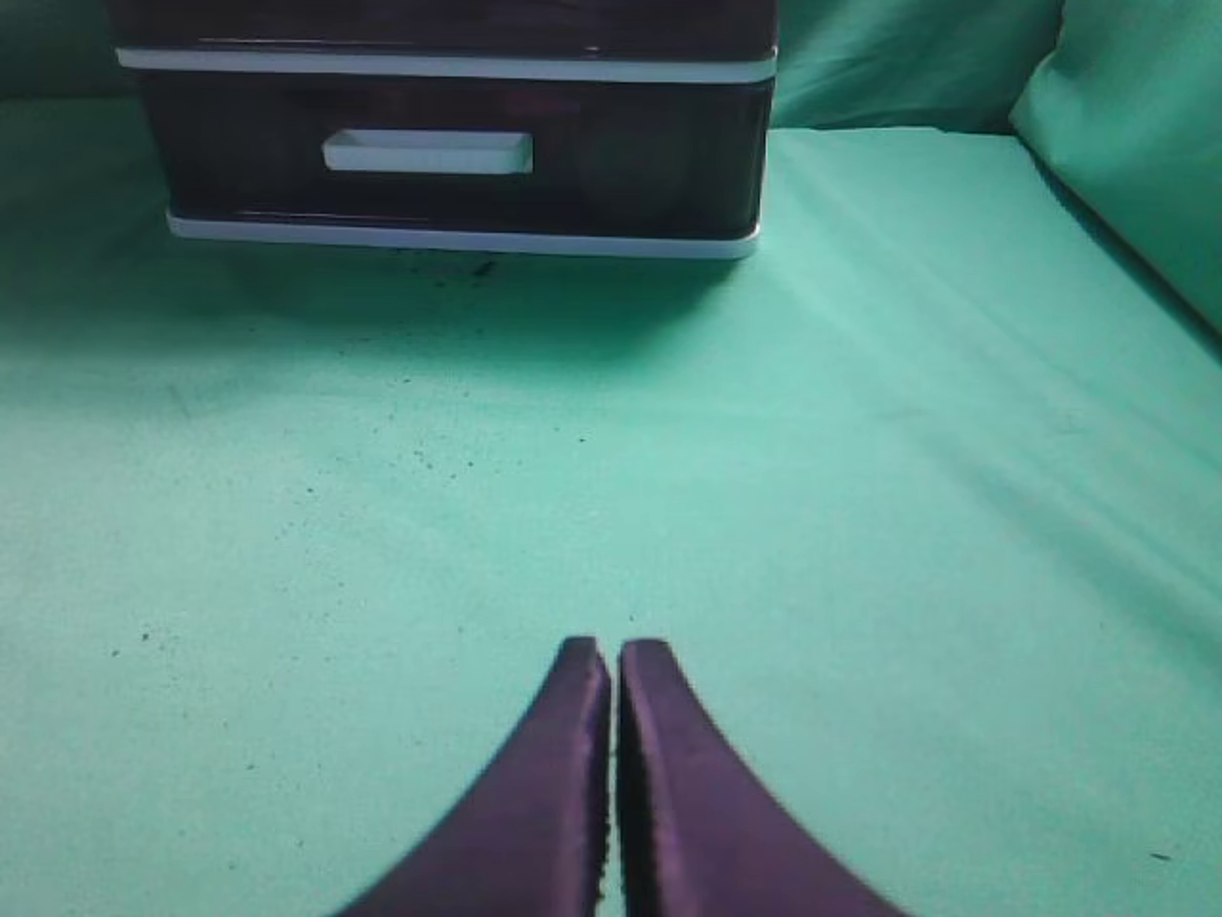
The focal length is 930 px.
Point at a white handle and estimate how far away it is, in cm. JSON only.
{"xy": [350, 151], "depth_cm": 46.1}
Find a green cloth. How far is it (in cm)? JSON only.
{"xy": [1121, 109], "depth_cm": 51.8}
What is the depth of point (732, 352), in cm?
43.4
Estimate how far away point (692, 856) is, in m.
0.07
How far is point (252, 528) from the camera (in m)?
0.34
